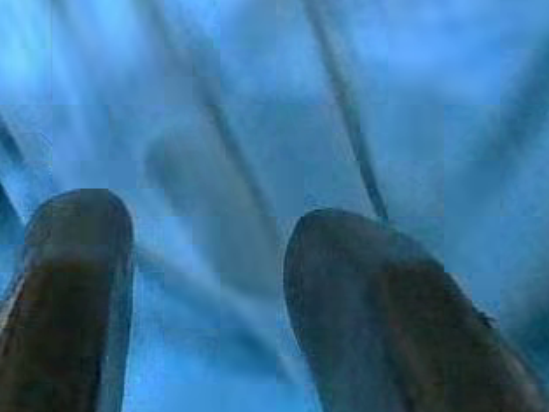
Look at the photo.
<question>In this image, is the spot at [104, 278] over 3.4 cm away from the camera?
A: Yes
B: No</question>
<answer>A</answer>
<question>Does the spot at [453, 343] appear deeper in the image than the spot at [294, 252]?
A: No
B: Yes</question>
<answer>A</answer>
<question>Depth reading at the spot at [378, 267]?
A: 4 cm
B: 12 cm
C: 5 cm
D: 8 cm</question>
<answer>D</answer>
